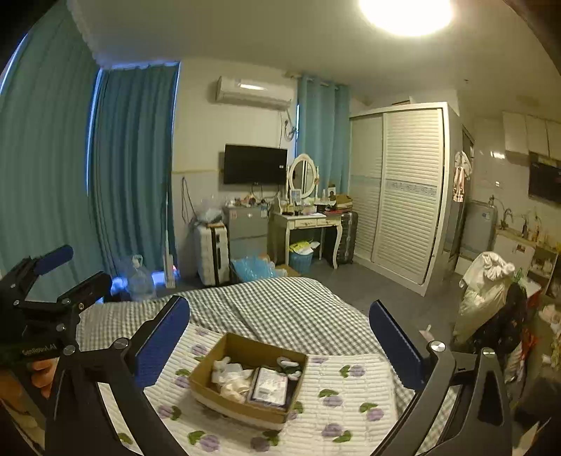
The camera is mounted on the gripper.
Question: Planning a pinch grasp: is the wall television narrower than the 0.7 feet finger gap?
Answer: nope

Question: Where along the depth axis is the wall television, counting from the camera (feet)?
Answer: Looks like 7.5 feet.

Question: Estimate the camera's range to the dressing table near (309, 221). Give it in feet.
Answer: 7.6 feet.

